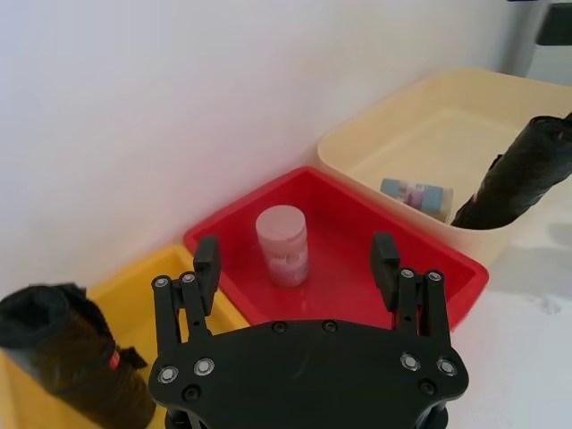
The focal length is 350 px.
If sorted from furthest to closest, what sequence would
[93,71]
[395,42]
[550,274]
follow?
[395,42], [550,274], [93,71]

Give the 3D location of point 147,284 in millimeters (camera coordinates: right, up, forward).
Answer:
(-133, -68, 341)

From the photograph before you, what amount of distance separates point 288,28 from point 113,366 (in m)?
0.360

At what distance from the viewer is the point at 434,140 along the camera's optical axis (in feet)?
1.877

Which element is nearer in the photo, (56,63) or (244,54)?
(56,63)

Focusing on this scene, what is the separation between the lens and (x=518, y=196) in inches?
11.99

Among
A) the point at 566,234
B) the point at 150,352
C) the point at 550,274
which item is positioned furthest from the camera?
the point at 566,234

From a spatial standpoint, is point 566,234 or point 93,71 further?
point 566,234

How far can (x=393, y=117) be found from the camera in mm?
548

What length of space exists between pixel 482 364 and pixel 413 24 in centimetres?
46.2

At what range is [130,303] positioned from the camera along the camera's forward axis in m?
0.336

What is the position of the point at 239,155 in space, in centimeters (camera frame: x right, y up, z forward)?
(-5.1, 6.8, 40.0)

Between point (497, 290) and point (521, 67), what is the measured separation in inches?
27.71

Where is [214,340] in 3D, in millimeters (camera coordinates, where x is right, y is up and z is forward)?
(-23, -42, 117)

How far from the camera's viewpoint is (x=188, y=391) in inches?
4.12

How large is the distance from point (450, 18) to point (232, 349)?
2.158 ft

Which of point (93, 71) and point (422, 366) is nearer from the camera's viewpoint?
point (422, 366)

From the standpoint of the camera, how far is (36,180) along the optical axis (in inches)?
10.39

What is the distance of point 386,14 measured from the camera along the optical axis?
470mm

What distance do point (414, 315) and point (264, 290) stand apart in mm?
258

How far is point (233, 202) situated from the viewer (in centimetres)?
40.1

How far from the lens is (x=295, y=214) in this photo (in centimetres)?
35.0

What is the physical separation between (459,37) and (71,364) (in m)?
0.729
